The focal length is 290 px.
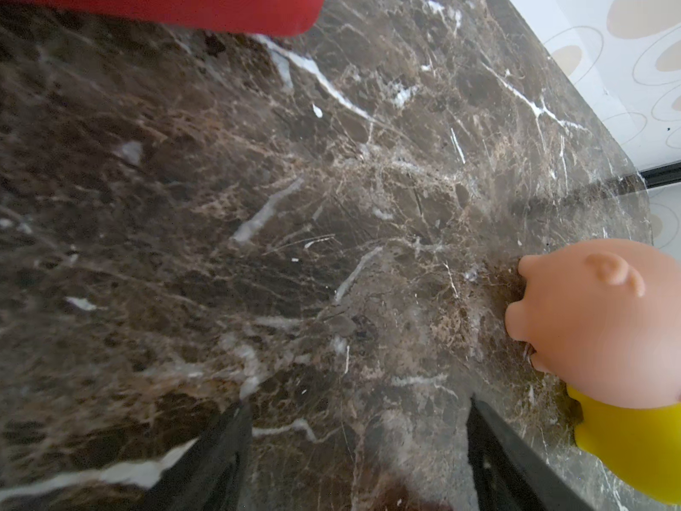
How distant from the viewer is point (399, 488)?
15.2 cm

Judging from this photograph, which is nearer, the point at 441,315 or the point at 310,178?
the point at 310,178

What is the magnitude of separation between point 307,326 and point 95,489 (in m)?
0.081

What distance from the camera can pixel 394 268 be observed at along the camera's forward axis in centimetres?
16.5

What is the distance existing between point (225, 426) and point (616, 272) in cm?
21.8

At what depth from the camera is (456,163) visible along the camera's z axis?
0.207 meters

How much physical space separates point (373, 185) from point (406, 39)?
106 millimetres

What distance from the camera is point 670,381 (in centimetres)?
15.9

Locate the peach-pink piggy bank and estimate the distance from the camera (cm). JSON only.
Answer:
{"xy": [616, 326], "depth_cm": 16.3}

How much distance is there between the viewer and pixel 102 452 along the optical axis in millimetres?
94

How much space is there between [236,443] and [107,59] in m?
0.127

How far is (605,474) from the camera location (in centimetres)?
30.0

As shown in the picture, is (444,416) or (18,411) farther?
(444,416)

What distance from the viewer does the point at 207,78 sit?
12.1cm

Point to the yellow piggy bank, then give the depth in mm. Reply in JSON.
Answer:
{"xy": [660, 452], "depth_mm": 207}

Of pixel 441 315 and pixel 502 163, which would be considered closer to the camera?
pixel 441 315

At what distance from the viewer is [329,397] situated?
13.6cm

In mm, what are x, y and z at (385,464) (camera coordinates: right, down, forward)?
(24, 102, 148)

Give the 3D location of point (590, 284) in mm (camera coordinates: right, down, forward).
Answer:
(160, 17, 173)
